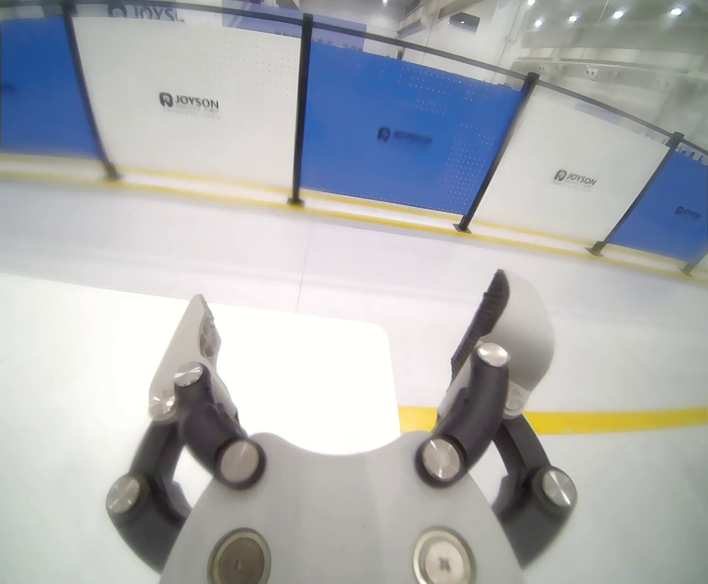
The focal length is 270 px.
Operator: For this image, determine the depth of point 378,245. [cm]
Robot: From where the picture was taken, point 378,245 is about 184.0 cm away.
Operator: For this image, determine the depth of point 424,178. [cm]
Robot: From where the picture was taken, point 424,178 is about 205.9 cm away.
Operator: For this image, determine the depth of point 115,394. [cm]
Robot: From where the picture was taken, point 115,394 is about 33.1 cm away.
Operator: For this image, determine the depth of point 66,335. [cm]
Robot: From where the picture was taken, point 66,335 is about 37.5 cm away.
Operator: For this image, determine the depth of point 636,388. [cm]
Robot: From where the picture was taken, point 636,388 is about 129.1 cm away.
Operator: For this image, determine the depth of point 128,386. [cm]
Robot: From where the picture was taken, point 128,386 is about 34.1 cm away.
